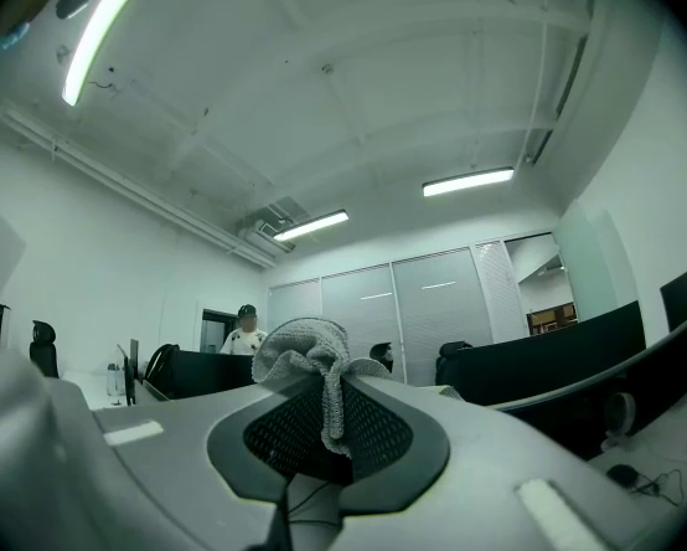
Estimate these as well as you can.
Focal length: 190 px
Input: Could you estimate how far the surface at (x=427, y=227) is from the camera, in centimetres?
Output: 270.4 centimetres.
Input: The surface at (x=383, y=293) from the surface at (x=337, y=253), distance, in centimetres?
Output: 105.8 centimetres.
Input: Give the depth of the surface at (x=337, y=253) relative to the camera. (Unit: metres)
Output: 3.188 metres.
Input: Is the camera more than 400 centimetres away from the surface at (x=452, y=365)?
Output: No.
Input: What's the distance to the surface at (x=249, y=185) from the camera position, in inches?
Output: 102.3 inches.
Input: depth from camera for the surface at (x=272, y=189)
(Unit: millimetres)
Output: 2688 millimetres.
